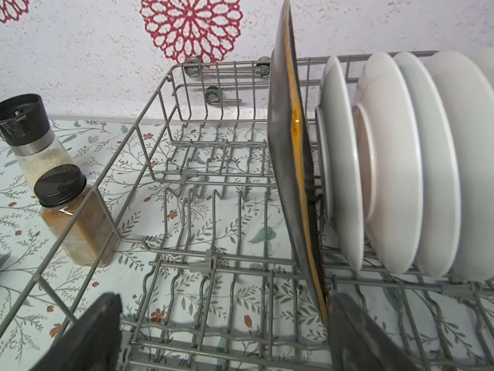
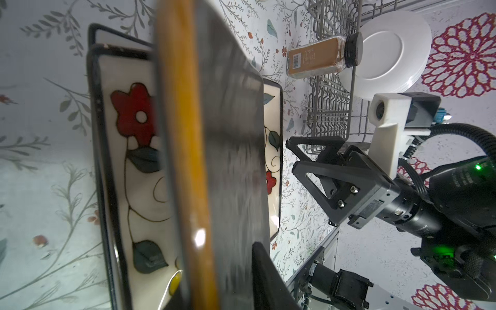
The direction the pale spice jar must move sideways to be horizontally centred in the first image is right.
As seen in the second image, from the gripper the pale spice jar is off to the right.
